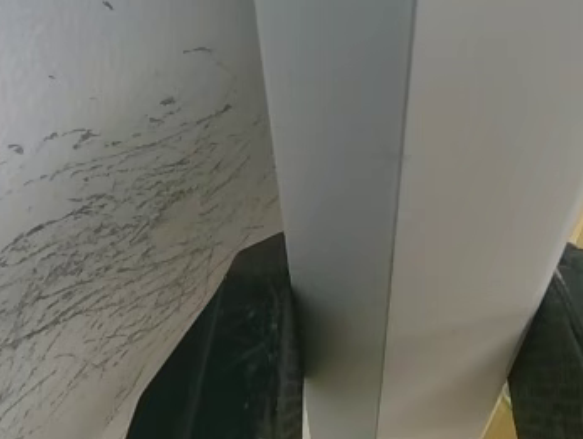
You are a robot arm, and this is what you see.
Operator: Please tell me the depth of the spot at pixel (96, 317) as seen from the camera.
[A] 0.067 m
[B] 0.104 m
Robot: B
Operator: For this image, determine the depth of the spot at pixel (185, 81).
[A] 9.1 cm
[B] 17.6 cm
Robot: A
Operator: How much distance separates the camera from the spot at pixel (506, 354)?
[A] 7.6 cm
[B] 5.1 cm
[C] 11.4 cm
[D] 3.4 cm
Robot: A
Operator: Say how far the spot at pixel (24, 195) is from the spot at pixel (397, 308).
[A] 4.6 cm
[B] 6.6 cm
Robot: A
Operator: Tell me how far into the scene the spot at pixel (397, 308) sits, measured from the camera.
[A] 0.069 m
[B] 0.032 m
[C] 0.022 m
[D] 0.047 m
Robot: A
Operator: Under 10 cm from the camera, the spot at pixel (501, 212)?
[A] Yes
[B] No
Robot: A
